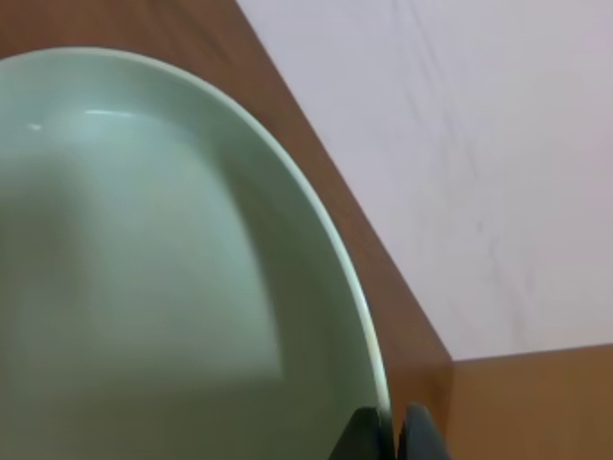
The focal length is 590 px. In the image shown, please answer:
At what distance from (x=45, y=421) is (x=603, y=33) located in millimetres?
552

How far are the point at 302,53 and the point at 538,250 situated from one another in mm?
382

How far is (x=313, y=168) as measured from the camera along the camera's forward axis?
25.88 inches

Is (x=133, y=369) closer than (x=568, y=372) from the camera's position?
Yes

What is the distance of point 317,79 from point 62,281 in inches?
20.05

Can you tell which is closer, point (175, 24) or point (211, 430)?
point (211, 430)

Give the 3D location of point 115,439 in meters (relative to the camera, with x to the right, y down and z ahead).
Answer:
(-0.047, 0.053, 0.153)

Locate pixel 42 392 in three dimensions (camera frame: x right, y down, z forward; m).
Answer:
(-0.067, 0.042, 0.158)

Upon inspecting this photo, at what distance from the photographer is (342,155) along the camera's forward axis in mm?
692

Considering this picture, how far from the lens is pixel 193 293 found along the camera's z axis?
147 millimetres

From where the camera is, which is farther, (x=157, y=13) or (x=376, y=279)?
(x=376, y=279)

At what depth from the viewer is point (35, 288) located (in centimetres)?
16.0

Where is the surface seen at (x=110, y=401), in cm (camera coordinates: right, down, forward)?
(-4.9, 4.4, 15.4)

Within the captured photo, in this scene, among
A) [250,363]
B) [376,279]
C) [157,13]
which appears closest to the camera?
[250,363]

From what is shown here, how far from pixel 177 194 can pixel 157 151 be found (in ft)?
0.04

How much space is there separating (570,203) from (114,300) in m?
0.62

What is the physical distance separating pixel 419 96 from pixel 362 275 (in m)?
0.23

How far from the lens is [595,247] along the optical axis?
0.69m

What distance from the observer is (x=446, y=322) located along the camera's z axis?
86.6 centimetres

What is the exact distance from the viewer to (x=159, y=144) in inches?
5.88

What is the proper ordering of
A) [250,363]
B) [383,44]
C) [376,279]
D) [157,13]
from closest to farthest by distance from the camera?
[250,363], [157,13], [383,44], [376,279]

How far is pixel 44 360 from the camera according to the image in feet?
0.52

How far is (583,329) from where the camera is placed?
2.638 ft
